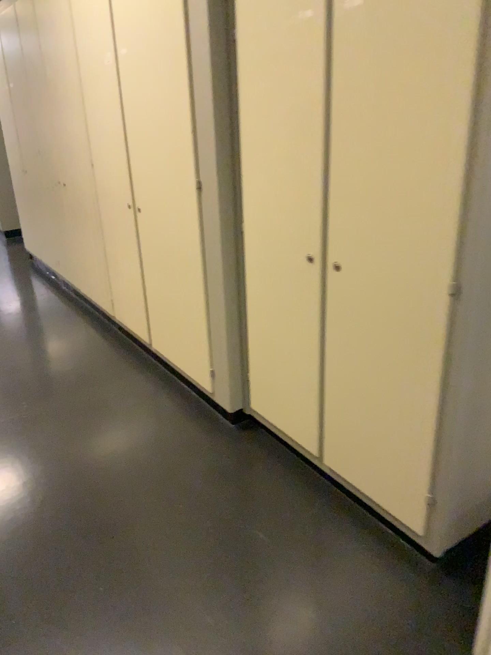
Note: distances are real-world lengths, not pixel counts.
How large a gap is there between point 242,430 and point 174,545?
0.75m

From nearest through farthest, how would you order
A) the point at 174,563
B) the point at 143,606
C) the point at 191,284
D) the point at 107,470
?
the point at 143,606
the point at 174,563
the point at 107,470
the point at 191,284

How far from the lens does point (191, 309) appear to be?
8.55 ft

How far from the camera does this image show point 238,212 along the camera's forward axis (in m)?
2.18

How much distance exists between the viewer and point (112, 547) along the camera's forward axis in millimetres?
1924

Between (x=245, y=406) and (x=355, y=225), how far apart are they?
1.15 meters

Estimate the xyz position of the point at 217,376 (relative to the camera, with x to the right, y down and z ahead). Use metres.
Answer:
(-0.13, 0.26, 2.55)

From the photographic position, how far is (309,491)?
215cm

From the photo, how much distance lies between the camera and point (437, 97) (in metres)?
1.33

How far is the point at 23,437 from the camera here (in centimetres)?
259

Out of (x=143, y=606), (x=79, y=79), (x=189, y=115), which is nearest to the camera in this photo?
(x=143, y=606)

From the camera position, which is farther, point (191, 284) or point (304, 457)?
point (191, 284)

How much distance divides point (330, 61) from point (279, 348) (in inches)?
42.1

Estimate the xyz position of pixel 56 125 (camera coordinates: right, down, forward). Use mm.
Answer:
(-1309, -1356, 3779)

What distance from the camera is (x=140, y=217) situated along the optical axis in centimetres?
290

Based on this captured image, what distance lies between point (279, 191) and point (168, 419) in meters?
1.30

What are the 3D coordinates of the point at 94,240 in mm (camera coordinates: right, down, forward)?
(-1002, -534, 3635)

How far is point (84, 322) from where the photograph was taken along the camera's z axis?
3984 mm

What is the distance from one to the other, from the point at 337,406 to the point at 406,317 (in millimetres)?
511

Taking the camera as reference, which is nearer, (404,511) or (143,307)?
(404,511)

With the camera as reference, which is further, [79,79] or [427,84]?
[79,79]

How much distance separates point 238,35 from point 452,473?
5.35 ft

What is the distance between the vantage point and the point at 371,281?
168 cm
